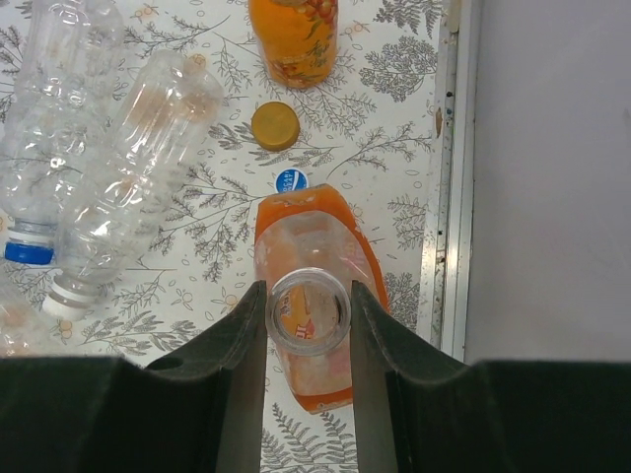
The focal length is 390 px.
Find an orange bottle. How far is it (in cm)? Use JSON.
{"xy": [294, 30], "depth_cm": 25.5}
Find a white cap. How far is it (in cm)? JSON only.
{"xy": [53, 307], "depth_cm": 27.7}
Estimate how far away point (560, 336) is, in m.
0.21
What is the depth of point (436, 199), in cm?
32.6
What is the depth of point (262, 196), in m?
0.33
